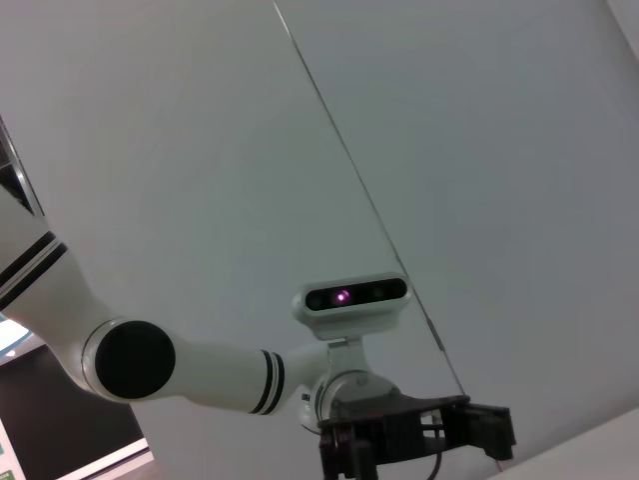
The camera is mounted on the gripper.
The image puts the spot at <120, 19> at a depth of 0.767 m.
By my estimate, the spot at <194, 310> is 0.768 m from the camera.
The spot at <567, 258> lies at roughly 0.797 m from the camera.
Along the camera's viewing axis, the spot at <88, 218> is 0.773 m out.
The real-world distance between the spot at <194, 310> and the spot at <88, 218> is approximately 0.178 m.
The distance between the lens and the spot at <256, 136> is 0.764 m.
